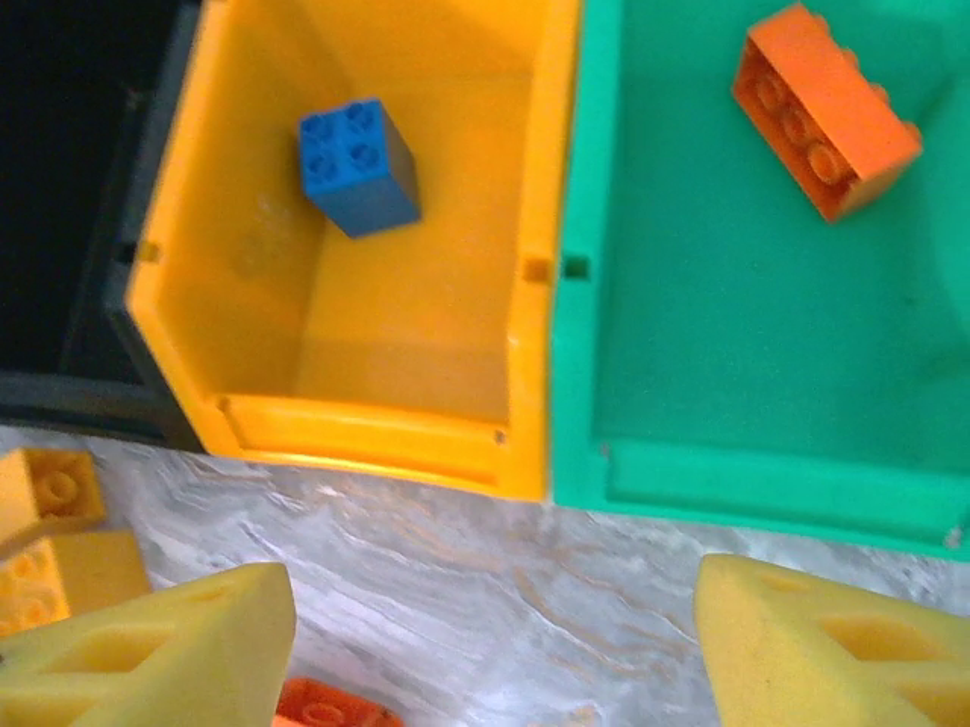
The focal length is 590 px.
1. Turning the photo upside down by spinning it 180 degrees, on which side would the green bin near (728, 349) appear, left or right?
left
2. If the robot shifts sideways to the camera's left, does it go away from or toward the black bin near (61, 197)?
toward
